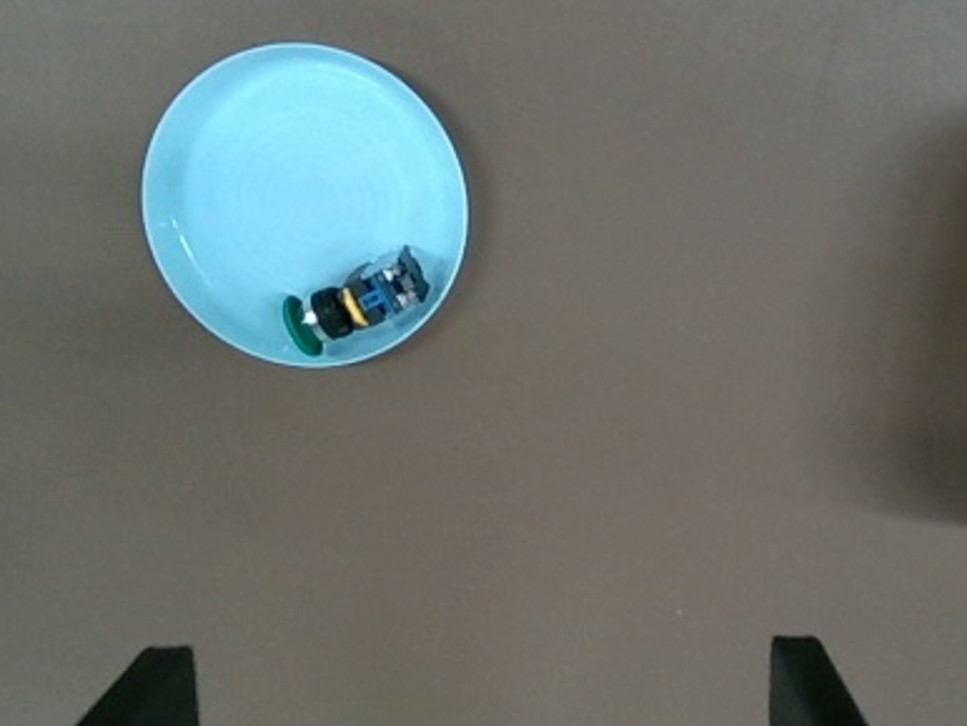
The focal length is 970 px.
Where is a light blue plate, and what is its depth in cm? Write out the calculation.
Pixel: (296, 163)
Edge pixels: (187, 87), (421, 321)
Apparent span = √((421 − 187)² + (321 − 87)²) = 331 px
Real span ≈ 18.6 cm
Depth = focal length × real span ÷ apparent span = 970 × 18.6 ÷ 331 = 54.5 cm
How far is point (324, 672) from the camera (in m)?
0.64
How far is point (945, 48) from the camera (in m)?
0.54
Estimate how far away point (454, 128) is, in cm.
56.0
